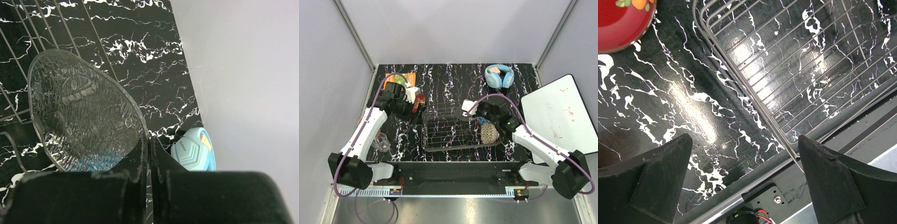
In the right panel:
Question: Can you see whether the red plate located at x=616, y=21 or the spot at x=857, y=208 is farther from the camera?
(A) the spot at x=857, y=208 (B) the red plate located at x=616, y=21
Answer: (B)

Question: Can you see whether the spot at x=731, y=215 or the spot at x=683, y=120 is farther from the camera?
(A) the spot at x=683, y=120 (B) the spot at x=731, y=215
Answer: (B)

Question: Can you see whether the spot at x=621, y=21 or the spot at x=645, y=144 is farther from the camera?
(A) the spot at x=645, y=144 (B) the spot at x=621, y=21
Answer: (A)

Question: camera to the spot at x=780, y=179 distance pls
(A) 24.0 centimeters (B) 37.9 centimeters (C) 60.0 centimeters (D) 94.9 centimeters
Answer: (B)

Question: What's the length of the vector from the red plate located at x=616, y=21 to the spot at x=621, y=21?
Answer: 0.6 centimeters

Question: So how far away from us is the spot at x=884, y=75 in this picture?
(A) 24.9 centimeters (B) 17.1 centimeters (C) 36.2 centimeters (D) 11.7 centimeters
Answer: (C)

Question: Estimate the true distance between the spot at x=884, y=75 and the spot at x=645, y=144.
(A) 46.3 centimeters (B) 5.0 centimeters (C) 10.5 centimeters (D) 22.0 centimeters
Answer: (A)

